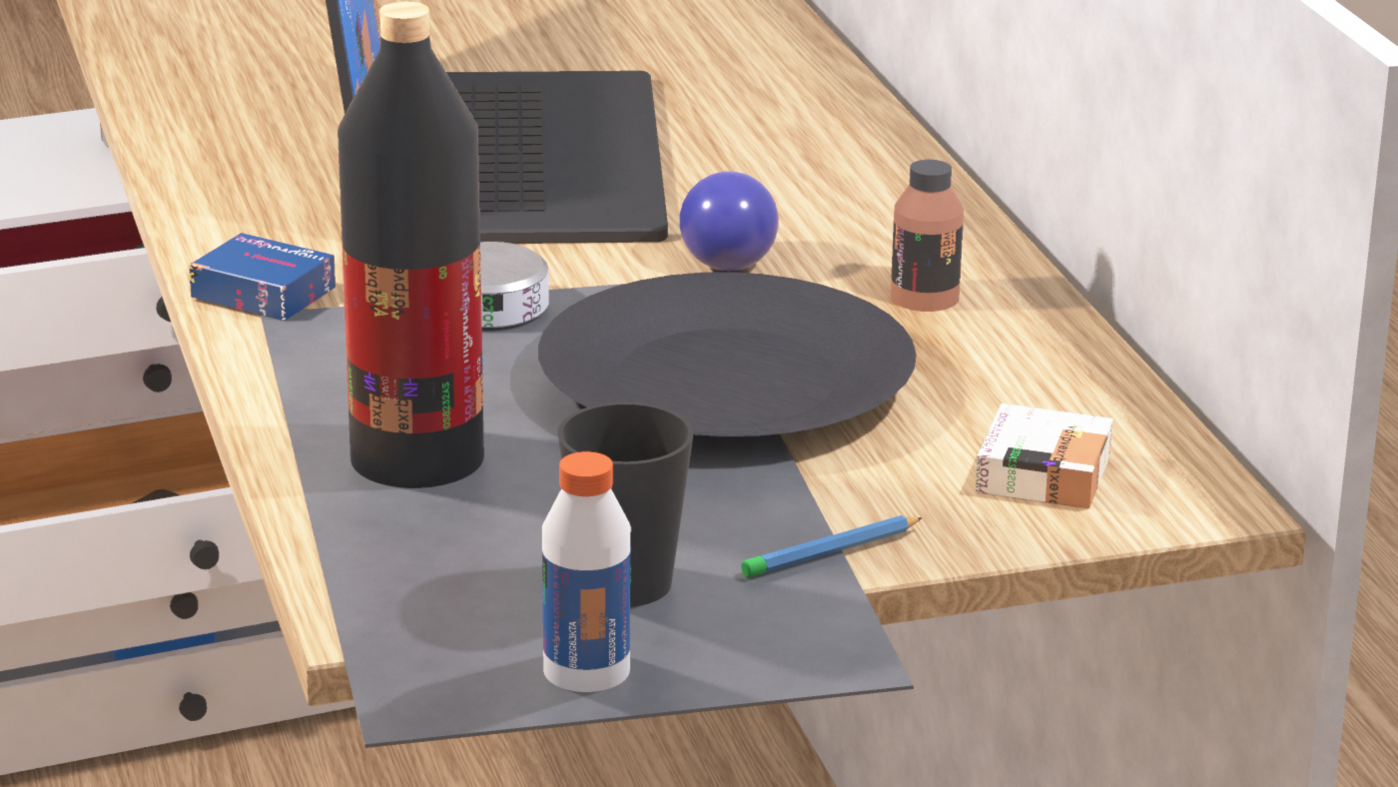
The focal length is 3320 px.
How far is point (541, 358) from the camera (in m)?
2.269
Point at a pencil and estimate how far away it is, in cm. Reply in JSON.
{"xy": [827, 545], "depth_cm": 207.0}
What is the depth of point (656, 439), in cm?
203.0
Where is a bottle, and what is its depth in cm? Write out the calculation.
Location: (411, 265)
Opposite edges: (342, 246), (480, 243)
Size in pixels = √((480 − 342)² + (246 − 243)²) = 138 px
Physical size ≈ 8.7 cm
Depth = focal length × physical size / size in pixels = 3320 × 8.7 / 138 = 209.3 cm
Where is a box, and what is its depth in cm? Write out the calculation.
Location: (1044, 455)
Opposite edges: (982, 446), (1105, 464)
Size in pixels = √((1105 − 982)² + (464 − 446)²) = 124 px
Physical size ≈ 8.0 cm
Depth = focal length × physical size / size in pixels = 3320 × 8.0 / 124 = 214.2 cm
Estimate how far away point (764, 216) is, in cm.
242.9
